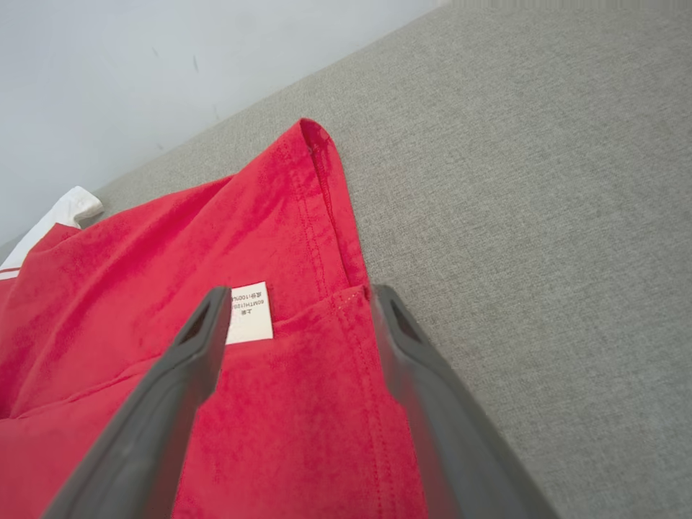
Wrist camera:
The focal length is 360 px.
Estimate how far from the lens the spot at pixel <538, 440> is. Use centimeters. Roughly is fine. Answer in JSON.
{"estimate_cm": 13}
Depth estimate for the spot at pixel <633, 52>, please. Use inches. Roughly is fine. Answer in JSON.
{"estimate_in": 8}
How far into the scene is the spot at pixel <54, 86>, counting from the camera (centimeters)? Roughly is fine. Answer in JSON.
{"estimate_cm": 41}
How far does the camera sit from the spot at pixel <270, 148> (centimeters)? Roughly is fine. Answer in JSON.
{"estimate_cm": 22}
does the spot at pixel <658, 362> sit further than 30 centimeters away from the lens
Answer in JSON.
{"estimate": false}
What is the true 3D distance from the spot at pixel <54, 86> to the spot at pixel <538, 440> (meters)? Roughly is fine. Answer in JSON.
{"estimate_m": 0.59}
